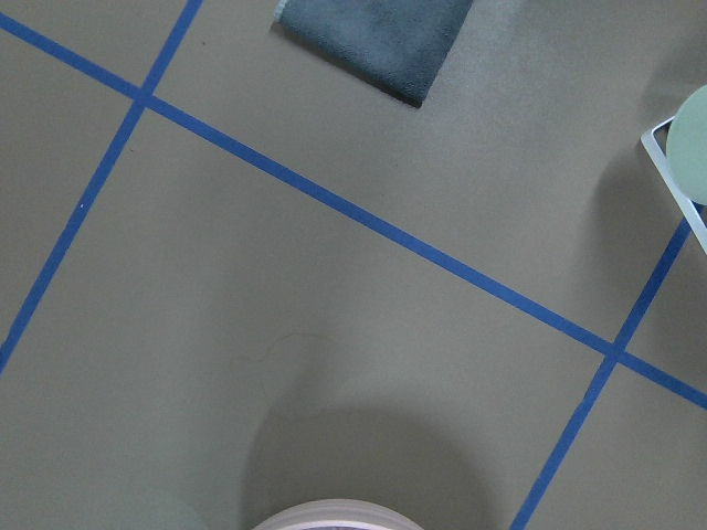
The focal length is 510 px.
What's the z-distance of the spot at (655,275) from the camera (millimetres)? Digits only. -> 378
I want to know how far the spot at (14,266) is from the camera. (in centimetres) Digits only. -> 38.3
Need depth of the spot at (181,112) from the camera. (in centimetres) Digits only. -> 38.0
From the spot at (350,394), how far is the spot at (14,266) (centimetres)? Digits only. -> 27.0
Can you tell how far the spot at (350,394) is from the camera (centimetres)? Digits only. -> 38.2
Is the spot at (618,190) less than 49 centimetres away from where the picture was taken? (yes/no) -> yes
